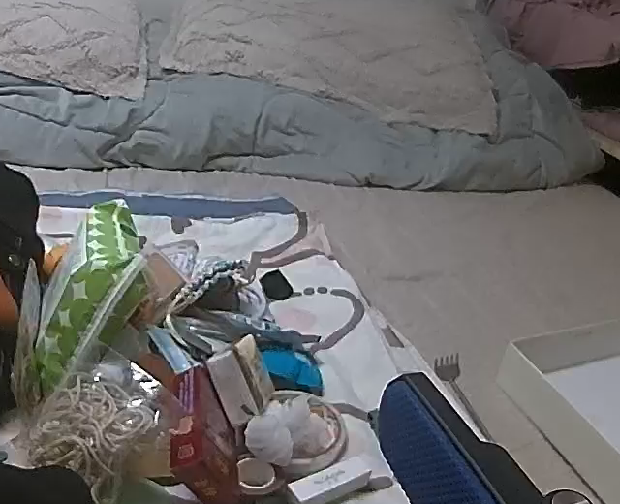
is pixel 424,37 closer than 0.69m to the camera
nope
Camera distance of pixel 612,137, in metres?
It's about 1.275m away.
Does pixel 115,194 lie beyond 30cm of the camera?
yep
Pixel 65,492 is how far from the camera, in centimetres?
About 29.1cm.
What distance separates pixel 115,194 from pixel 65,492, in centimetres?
The distance is about 56.7cm.
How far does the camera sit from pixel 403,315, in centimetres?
Depth: 68.8cm.
